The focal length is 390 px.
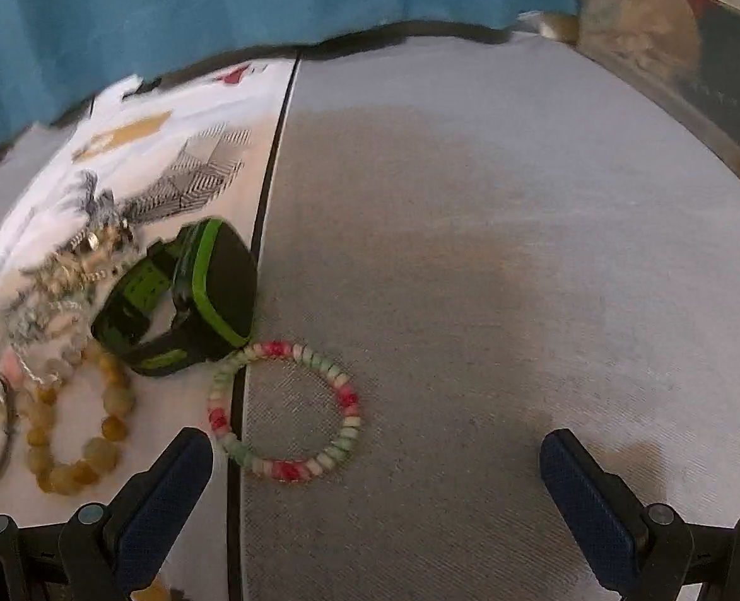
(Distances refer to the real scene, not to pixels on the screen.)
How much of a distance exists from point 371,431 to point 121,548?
82mm

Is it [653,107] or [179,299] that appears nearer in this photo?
[179,299]

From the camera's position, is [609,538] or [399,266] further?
[399,266]

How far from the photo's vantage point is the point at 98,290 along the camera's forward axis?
0.17 metres

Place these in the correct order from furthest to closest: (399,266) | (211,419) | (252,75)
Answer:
(252,75), (399,266), (211,419)

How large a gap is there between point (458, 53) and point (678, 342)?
37.2 cm

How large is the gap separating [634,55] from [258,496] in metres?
0.50

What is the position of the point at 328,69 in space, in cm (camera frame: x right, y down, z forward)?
(-4.3, -23.5, 34.4)

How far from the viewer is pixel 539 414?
115mm

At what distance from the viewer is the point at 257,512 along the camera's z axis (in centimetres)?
10.4

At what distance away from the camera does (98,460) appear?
0.369ft

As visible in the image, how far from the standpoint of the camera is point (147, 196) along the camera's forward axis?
0.22 m

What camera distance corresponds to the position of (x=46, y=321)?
0.533 feet

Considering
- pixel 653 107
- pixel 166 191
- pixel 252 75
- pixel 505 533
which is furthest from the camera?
pixel 252 75

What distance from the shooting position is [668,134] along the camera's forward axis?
23.0 centimetres

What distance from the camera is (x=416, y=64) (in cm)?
33.4

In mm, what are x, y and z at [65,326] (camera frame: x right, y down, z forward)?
(-161, 12, 159)

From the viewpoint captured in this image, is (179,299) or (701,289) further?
(701,289)

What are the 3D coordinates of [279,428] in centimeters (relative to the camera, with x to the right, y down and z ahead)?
(-3.0, 4.2, 12.1)

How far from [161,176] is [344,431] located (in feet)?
0.74

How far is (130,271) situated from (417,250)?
0.409 feet

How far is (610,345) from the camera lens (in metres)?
0.13

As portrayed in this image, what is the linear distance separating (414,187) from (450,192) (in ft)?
0.06
